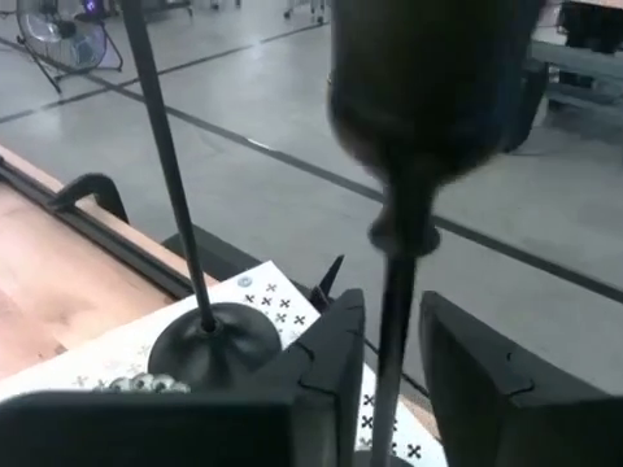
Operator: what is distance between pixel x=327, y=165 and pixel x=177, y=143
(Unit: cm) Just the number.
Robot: 88
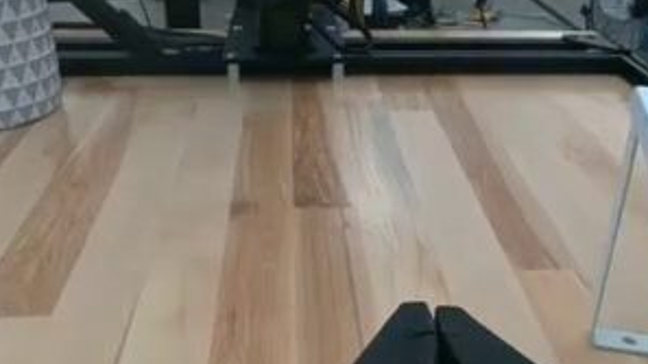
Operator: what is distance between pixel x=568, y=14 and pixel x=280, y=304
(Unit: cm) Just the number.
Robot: 406
